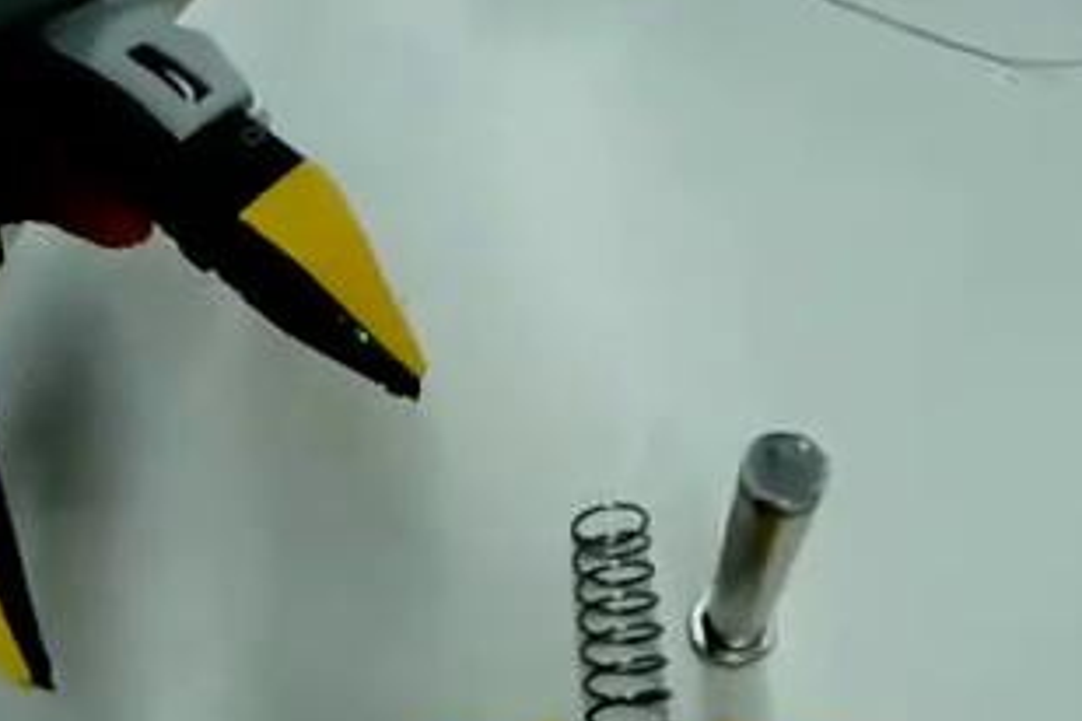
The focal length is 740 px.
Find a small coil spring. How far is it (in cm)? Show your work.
Position in the image: (614, 572)
Edge pixels: (578, 645), (665, 637)
Apparent size = √((665 − 578)² + (645 − 637)²) = 87 px
Physical size ≈ 1.7 cm
Distance from the camera = focal length × physical size ÷ apparent size = 740 × 1.7 ÷ 87 = 14.5 cm
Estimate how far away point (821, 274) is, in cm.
20.2
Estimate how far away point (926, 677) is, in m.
0.13
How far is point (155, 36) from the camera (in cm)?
12.6
